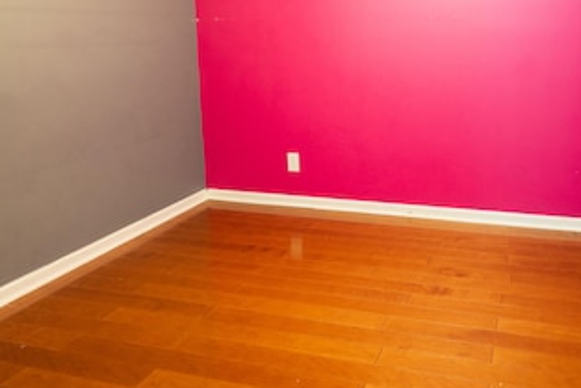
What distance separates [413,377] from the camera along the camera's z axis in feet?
5.31

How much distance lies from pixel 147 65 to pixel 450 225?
6.35ft

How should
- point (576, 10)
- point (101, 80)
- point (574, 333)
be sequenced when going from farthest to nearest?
1. point (101, 80)
2. point (576, 10)
3. point (574, 333)

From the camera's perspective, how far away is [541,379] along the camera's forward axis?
59.8 inches

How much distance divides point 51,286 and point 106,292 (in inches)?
10.9

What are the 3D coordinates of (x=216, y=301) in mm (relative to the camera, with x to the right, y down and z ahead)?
(-274, 431, 2244)

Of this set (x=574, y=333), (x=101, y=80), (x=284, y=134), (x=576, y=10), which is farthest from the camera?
(x=284, y=134)

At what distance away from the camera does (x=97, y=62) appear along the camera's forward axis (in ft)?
8.52

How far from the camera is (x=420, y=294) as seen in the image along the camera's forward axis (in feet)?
6.84

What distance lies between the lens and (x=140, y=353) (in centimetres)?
195

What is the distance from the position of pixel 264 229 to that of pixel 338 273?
724 millimetres

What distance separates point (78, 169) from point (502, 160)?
7.13ft

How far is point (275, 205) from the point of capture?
3.30m

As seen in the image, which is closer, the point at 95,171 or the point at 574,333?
the point at 574,333

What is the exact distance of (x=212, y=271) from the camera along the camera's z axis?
2506 millimetres

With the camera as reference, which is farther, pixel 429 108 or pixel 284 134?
pixel 284 134

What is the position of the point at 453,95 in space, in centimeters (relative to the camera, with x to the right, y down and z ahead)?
(93, -55, 256)

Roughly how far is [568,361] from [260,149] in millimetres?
2186

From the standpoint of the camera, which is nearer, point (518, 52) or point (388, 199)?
point (518, 52)

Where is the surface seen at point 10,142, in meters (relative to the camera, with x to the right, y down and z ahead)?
(-1.12, -0.25, 2.31)

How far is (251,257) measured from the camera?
2.61 meters

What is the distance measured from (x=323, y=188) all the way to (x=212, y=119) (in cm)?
88

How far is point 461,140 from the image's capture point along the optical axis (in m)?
2.62
